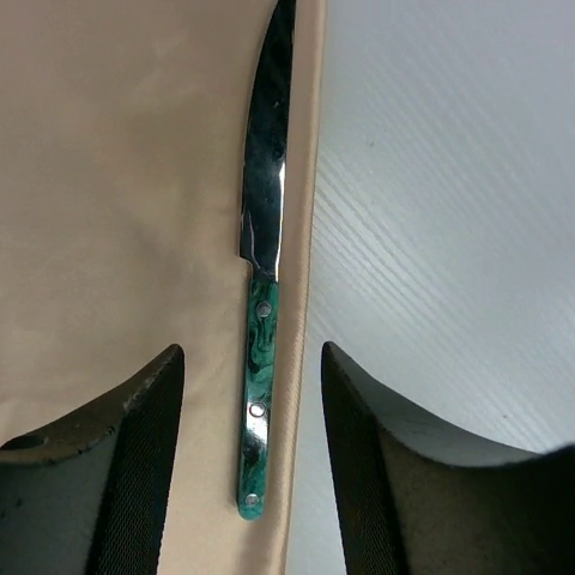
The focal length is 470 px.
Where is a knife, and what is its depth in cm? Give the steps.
Pixel: (261, 182)
Edge pixels: (244, 258), (279, 260)
Size in the image = sqrt((279 - 244)**2 + (260 - 258)**2) = 35 px
Physical size ~ 1.5 cm
Distance = focal length * physical size / size in the image = 470 * 1.5 / 35 = 20.1 cm
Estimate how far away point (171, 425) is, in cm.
12.4
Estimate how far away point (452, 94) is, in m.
0.201
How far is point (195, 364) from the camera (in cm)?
20.8
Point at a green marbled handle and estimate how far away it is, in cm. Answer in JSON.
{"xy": [264, 290], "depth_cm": 20.1}
